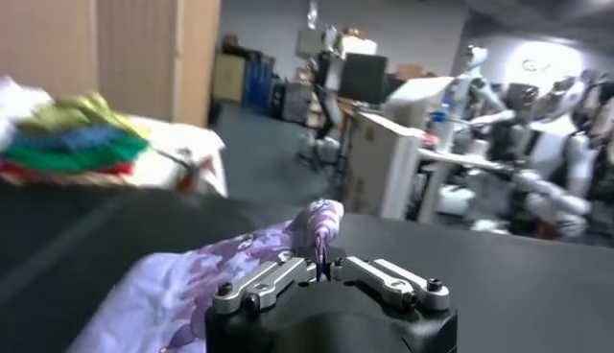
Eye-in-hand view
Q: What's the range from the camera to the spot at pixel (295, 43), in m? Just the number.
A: 6.82
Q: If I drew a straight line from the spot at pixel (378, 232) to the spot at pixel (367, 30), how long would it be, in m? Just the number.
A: 6.84
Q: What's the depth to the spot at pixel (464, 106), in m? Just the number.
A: 2.79
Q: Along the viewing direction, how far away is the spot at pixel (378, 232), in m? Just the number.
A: 0.62
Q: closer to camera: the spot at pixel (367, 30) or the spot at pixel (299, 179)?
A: spot at pixel (299, 179)
